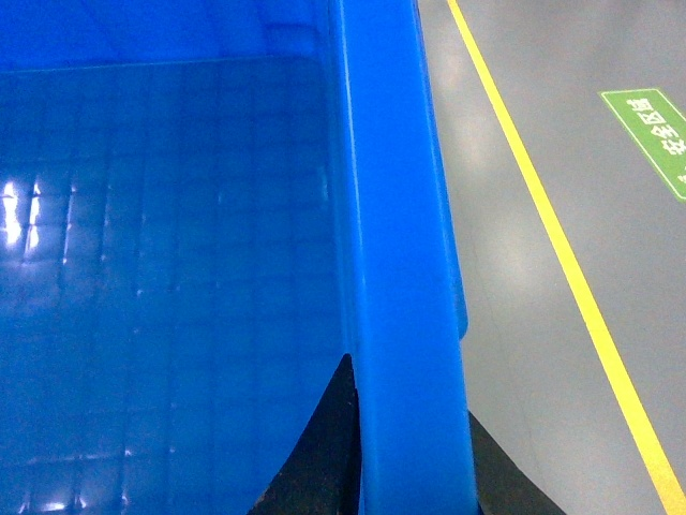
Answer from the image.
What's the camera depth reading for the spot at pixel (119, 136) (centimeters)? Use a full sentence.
In this image, the depth of the spot at pixel (119, 136) is roughly 26.2 centimeters.
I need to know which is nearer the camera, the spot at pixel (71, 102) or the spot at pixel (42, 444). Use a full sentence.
Between the spot at pixel (71, 102) and the spot at pixel (42, 444), the lens is nearest to the spot at pixel (42, 444).
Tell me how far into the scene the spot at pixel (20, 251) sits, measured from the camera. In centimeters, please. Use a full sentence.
From the viewpoint of this photo, the spot at pixel (20, 251) is 24.2 centimeters away.
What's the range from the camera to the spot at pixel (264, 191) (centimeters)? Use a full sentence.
From the viewpoint of this photo, the spot at pixel (264, 191) is 25.0 centimeters away.
